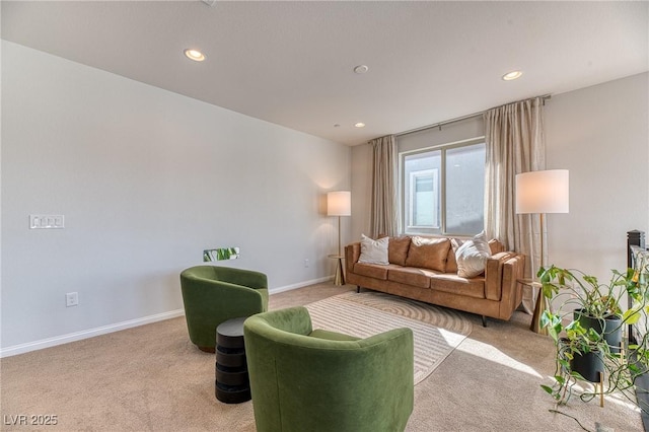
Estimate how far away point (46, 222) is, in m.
2.332
